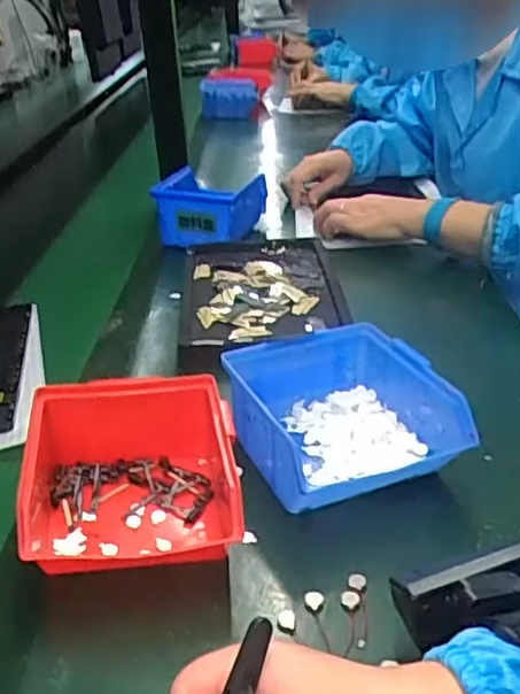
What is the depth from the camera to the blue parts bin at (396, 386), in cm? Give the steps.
Edge pixels: (239, 443), (456, 388)
True span parallel to the image plane ~ 15.3 cm
Span in the image = sqrt((456 - 239)**2 + (443 - 388)**2) = 224 px
Focal length ~ 710 px
Depth = focal length * true span / span in the image = 710 * 15.3 / 224 = 48.5 cm
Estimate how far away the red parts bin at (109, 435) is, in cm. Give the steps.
Edge pixels: (17, 487), (241, 487)
True span parallel to the image plane ~ 14.0 cm
Span in the image = 241 - 17 = 224 px
Depth = focal length * true span / span in the image = 710 * 14.0 / 224 = 44.4 cm
